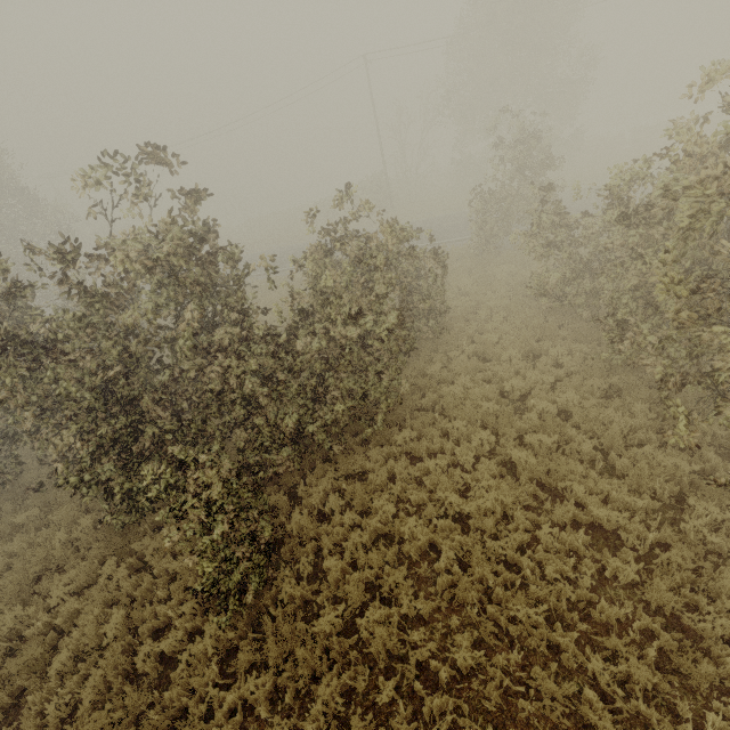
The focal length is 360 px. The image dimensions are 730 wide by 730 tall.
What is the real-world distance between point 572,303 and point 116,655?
14688 mm

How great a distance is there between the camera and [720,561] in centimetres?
579

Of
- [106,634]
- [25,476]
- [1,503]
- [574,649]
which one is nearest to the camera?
[574,649]

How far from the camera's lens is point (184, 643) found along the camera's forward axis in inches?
265

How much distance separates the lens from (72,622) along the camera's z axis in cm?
774

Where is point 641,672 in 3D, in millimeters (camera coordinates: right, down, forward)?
(3534, 3928, 4664)

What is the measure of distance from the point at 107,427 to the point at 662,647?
31.6 feet

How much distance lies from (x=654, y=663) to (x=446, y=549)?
3.11 metres

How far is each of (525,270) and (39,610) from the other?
62.8 ft

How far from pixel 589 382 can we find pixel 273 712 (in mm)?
9308

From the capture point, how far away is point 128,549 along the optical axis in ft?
27.6

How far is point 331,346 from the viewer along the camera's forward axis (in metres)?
9.20

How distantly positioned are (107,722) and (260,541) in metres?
3.31

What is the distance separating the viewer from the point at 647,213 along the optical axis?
24.6ft

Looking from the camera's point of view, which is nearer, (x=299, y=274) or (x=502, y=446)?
(x=502, y=446)

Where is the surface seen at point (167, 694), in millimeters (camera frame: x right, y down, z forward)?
(-3198, 5318, 5898)

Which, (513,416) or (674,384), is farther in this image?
(513,416)

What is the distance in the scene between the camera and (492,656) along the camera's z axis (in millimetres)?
5566

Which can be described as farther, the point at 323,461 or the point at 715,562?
the point at 323,461

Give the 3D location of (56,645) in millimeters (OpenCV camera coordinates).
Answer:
(-6280, 5700, 7430)

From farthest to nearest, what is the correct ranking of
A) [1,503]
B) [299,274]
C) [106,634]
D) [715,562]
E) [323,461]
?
[299,274]
[1,503]
[323,461]
[106,634]
[715,562]

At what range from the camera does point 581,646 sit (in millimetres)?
5414

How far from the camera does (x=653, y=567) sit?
579 centimetres
